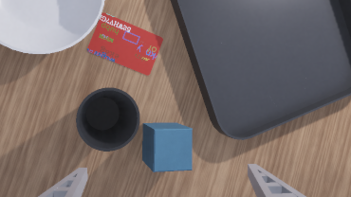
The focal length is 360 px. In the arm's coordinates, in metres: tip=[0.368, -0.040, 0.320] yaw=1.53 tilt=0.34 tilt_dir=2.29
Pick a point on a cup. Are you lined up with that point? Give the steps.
Cup: at (107, 119)
Spot straight below the gripper: (109, 117)
Offset right in the picture ≈ -0.002 m
Offset up in the picture ≈ -0.003 m
Picture right, in the arm's axes = (cos(yaw), sin(yaw)) = (cos(1.53), sin(1.53)) = (0.041, 0.999)
Picture up, in the arm's axes = (-sin(yaw), cos(yaw)) = (-0.999, 0.041)
Move = offset right × picture right + offset up × picture up = -0.002 × (0.041, 0.999) + (-0.003) × (-0.999, 0.041) = (0.003, -0.002) m
Goal = tip + move = (0.368, -0.040) + (0.003, -0.002) = (0.371, -0.042) m
Length of the move = √(0.003² + (-0.002)²) = 0.004 m
Lined up (within 0.02 m)? 0.004 < 0.02, so yes
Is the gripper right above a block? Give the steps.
Block: at (167, 147)
Spot straight below the gripper: (109, 117)
Offset right in the picture ≈ 0.058 m
Offset up in the picture ≈ -0.030 m
Picture right, in the arm's axes = (cos(yaw), sin(yaw)) = (cos(1.53), sin(1.53)) = (0.041, 0.999)
Picture up, in the arm's axes = (-sin(yaw), cos(yaw)) = (-0.999, 0.041)
Move = offset right × picture right + offset up × picture up = 0.058 × (0.041, 0.999) + (-0.030) × (-0.999, 0.041) = (0.032, 0.057) m
Goal = tip + move = (0.368, -0.040) + (0.032, 0.057) = (0.400, 0.017) m
Length of the move = √(0.032² + 0.057²) = 0.065 m
Lined up (within 0.02 m)? 0.065 ≥ 0.02, so no
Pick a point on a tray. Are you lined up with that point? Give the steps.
Tray: at (269, 30)
Spot straight below the gripper: (109, 117)
Offset right in the picture ≈ 0.230 m
Offset up in the picture ≈ 0.113 m
Picture right, in the arm's axes = (cos(yaw), sin(yaw)) = (cos(1.53), sin(1.53)) = (0.041, 0.999)
Picture up, in the arm's axes = (-sin(yaw), cos(yaw)) = (-0.999, 0.041)
Move = offset right × picture right + offset up × picture up = 0.230 × (0.041, 0.999) + 0.113 × (-0.999, 0.041) = (-0.103, 0.234) m
Goal = tip + move = (0.368, -0.040) + (-0.103, 0.234) = (0.265, 0.194) m
Length of the move = √((-0.103)² + 0.234²) = 0.256 m
Lined up (within 0.02 m)? 0.256 ≥ 0.02, so no
